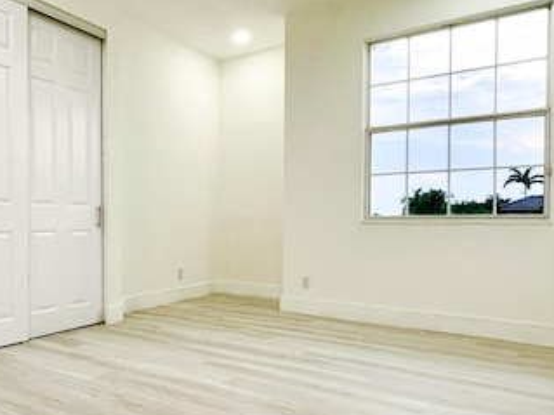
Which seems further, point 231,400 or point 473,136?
point 473,136

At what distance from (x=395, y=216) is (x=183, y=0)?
2629mm

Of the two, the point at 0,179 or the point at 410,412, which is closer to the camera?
the point at 410,412

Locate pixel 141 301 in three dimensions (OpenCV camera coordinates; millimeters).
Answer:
(-1332, 916, 4306)

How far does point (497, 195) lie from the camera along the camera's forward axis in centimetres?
362

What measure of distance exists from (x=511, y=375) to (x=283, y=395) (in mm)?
1335

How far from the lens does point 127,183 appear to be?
4.21 meters

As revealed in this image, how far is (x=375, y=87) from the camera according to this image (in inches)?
162

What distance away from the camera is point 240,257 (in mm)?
5296

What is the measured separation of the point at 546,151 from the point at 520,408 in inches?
78.9

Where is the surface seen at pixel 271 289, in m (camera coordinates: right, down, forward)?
(-0.08, 0.92, 5.10)

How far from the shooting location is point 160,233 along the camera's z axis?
4.60 m

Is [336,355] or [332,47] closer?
[336,355]

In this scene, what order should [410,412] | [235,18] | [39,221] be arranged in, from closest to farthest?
[410,412] → [39,221] → [235,18]

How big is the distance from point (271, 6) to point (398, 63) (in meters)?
1.24

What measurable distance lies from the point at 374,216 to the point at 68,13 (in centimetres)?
294

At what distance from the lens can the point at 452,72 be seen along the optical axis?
3.83m

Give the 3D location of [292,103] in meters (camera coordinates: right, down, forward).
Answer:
(0.12, -0.97, 4.36)

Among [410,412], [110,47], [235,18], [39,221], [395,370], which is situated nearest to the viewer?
[410,412]

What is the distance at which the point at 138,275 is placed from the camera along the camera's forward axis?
4.30 m

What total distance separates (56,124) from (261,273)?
2.74 meters

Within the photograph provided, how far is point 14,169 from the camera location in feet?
9.71

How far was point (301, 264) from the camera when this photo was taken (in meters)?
4.29
